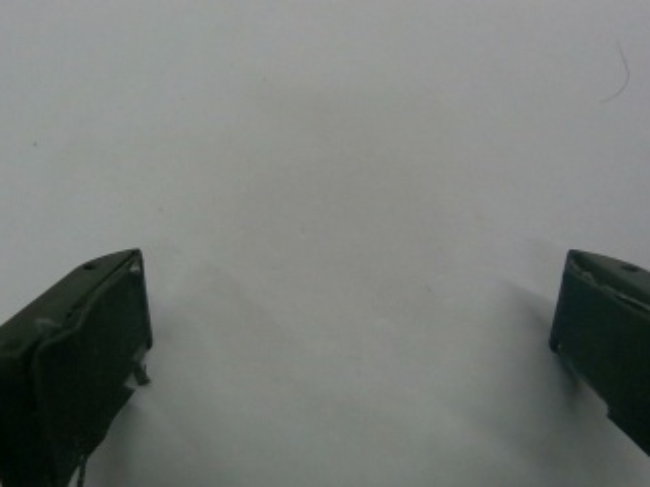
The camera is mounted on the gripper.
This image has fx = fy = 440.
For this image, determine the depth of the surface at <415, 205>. 11.7 centimetres
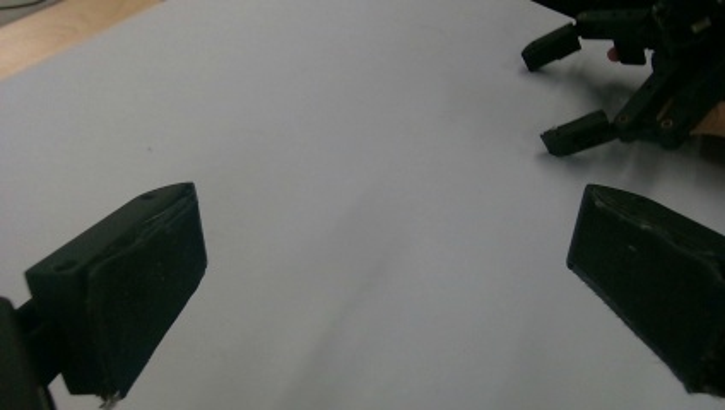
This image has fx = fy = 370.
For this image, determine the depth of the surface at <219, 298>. 19.6 centimetres
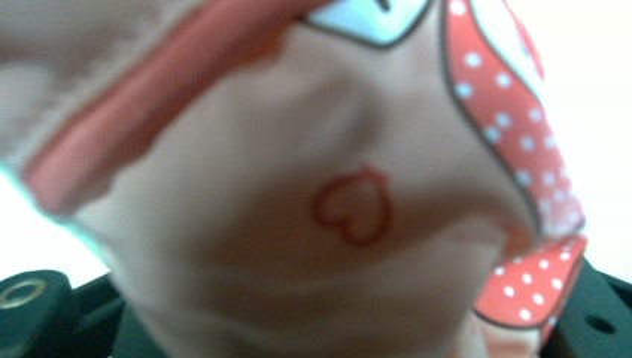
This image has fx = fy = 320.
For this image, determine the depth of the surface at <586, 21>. 29.3 centimetres
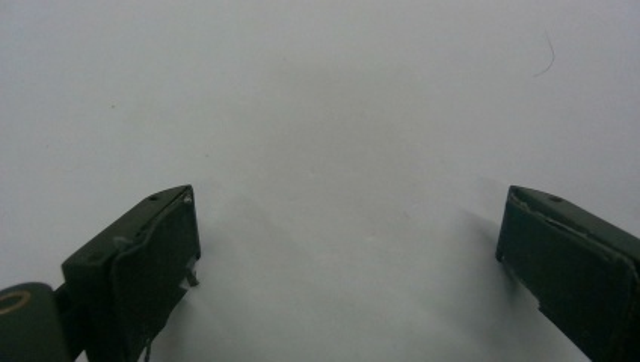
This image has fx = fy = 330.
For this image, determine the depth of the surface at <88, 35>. 14.0 centimetres
